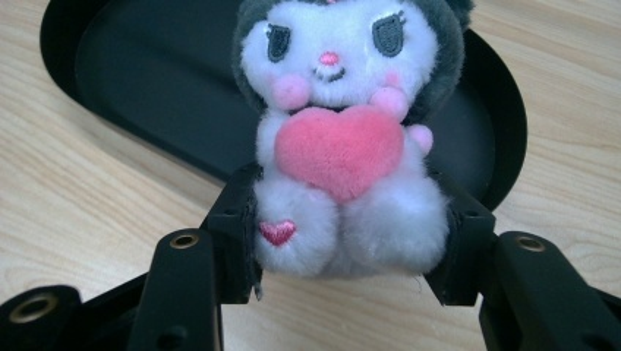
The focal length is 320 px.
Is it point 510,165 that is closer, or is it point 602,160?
point 510,165

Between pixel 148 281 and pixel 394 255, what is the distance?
50 millimetres

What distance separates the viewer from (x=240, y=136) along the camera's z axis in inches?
7.76

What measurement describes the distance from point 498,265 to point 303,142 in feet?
0.163

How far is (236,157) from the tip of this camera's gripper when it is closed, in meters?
0.098

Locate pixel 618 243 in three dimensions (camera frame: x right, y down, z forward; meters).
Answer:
(0.171, 0.037, 0.175)

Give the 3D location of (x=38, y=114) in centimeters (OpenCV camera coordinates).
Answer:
(-17.7, -4.0, 20.6)

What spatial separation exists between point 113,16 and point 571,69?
329 millimetres

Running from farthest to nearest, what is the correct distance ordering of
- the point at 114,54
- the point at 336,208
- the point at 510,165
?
the point at 114,54 → the point at 510,165 → the point at 336,208

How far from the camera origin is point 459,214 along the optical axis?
2.97 inches

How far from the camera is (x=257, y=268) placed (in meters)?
0.082

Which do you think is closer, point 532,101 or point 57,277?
point 57,277

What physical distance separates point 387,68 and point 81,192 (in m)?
0.194

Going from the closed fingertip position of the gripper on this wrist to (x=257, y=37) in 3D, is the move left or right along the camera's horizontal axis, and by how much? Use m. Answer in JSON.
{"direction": "left", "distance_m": 0.022}

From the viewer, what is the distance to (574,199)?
18.3 centimetres

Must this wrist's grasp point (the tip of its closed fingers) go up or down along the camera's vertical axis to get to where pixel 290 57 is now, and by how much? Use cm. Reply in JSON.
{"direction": "up", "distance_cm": 3.7}

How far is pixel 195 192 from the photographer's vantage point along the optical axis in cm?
18.6

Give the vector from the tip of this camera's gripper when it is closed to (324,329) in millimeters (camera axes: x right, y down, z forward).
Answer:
(-1, 70, 48)

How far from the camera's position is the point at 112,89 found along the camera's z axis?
211mm

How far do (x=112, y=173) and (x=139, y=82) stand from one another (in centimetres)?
6.5

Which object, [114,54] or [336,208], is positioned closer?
[336,208]

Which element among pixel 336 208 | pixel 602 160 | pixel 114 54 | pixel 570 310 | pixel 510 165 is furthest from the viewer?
pixel 114 54

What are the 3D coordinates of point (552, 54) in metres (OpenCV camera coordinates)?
(0.171, -0.085, 0.221)

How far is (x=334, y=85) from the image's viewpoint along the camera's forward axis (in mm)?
74

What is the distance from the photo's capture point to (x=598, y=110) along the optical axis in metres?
0.205

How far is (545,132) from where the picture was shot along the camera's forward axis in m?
0.199

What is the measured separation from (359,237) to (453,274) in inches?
1.04
